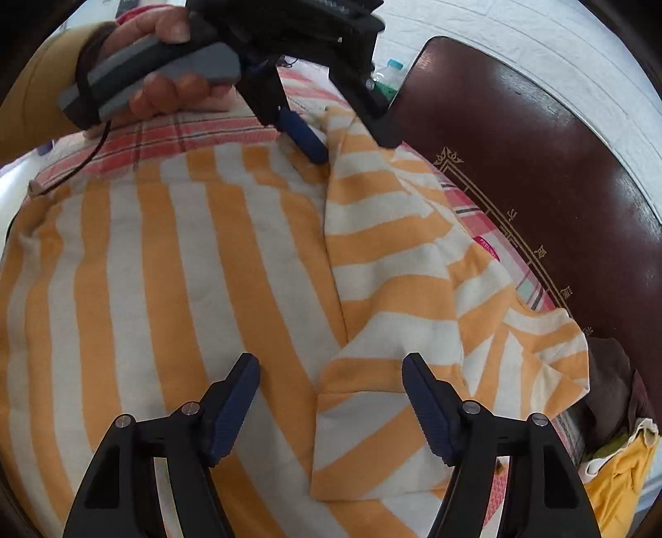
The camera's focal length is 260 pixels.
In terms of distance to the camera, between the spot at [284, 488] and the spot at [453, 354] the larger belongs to the spot at [453, 354].
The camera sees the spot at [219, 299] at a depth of 5 inches.
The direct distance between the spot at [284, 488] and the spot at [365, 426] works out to 2 inches.
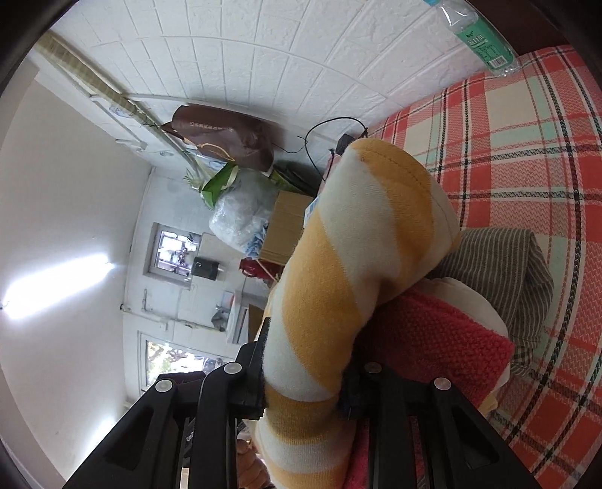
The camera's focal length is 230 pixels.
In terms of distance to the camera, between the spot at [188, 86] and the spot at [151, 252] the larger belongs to the spot at [151, 252].
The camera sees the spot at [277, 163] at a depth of 42 inches.
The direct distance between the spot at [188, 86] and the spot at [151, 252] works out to 78 inches.
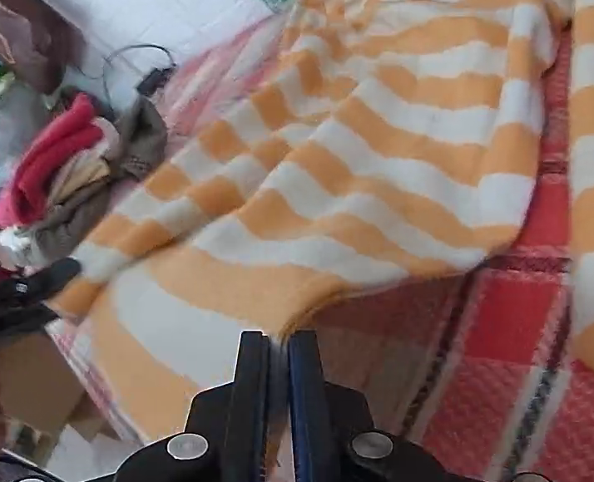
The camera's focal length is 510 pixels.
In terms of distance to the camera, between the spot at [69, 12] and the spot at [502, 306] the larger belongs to the spot at [69, 12].
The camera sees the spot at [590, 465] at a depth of 5 inches.
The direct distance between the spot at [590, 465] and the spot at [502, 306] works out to 3 inches.
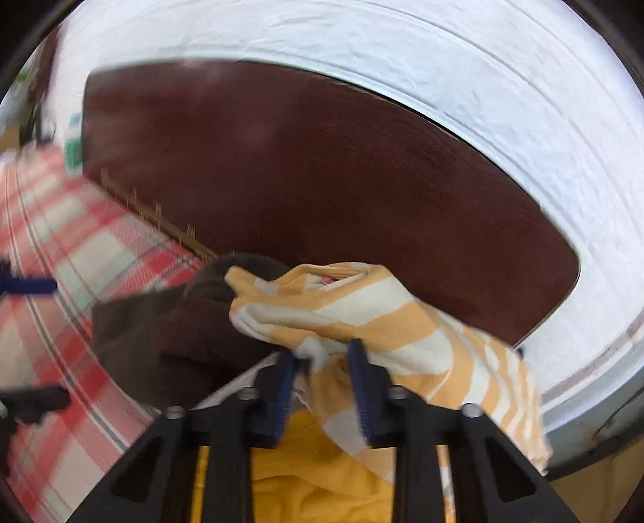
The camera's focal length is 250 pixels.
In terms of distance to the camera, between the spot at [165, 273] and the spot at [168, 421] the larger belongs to the spot at [165, 273].
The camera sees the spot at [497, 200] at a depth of 6 inches.
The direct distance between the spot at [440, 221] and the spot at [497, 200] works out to 2 inches.
